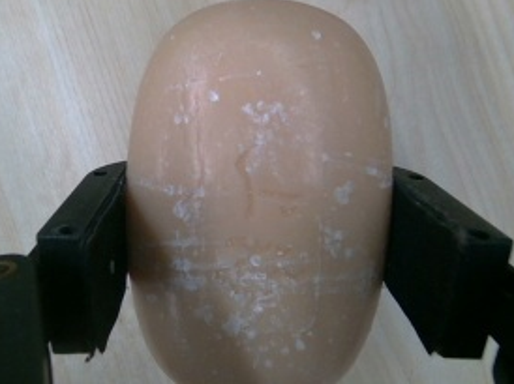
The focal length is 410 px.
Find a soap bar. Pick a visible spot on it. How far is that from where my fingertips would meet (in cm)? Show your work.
Where the fingertips would meet: at (243, 182), depth ~ 11.2 cm
Soap bar: at (259, 165), depth ~ 7.0 cm
Ahead = object depth - fingertip depth = 7.0 - 11.2 = -4.2 cm
Right of the fingertips ~ 0.0 cm
Down from the fingertips ~ -0.5 cm
Straight-line distance = sqrt(ahead**2 + right**2 + down**2) = sqrt((-4.2)**2 + 0.0**2 + (-0.5)**2) = 4.2 cm
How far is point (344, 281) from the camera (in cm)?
7.5
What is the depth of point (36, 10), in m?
0.153
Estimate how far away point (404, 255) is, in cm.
8.1
